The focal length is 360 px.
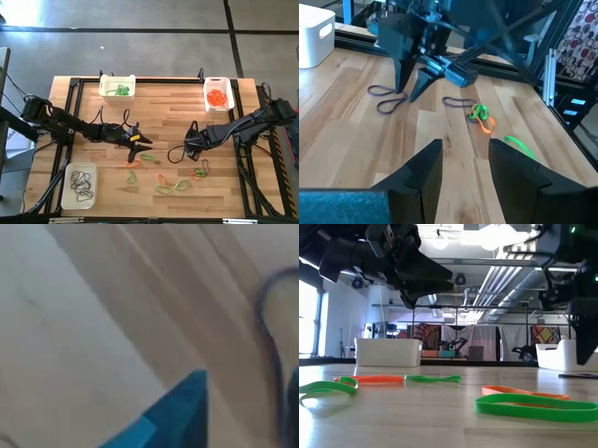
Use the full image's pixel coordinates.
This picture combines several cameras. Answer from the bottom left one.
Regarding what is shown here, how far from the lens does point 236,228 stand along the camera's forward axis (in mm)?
123

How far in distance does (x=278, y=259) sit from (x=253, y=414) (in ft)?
0.195

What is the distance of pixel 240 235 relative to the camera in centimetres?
12.3

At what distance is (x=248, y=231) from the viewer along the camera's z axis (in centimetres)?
12.3

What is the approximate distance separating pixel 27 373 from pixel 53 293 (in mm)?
30

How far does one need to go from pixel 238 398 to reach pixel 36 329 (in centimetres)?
7.8

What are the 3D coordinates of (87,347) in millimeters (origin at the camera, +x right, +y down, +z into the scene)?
(-21, 4, 135)

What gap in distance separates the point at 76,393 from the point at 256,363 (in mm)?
67

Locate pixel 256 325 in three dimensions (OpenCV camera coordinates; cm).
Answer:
(4.0, -0.4, 12.8)

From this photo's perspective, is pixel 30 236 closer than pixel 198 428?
No

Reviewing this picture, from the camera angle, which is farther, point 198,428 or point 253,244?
point 253,244

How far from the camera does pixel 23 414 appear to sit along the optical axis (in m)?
0.142

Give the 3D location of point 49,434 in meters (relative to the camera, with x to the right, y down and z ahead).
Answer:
(-0.036, 0.036, 0.142)

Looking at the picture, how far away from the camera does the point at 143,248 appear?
12.7 cm

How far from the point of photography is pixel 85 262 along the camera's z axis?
130mm

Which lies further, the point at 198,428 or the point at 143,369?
the point at 143,369

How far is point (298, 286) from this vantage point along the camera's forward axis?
124 millimetres

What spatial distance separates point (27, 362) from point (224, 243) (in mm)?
82

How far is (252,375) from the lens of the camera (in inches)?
5.18

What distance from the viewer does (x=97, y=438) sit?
14.1cm

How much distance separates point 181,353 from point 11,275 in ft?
0.212
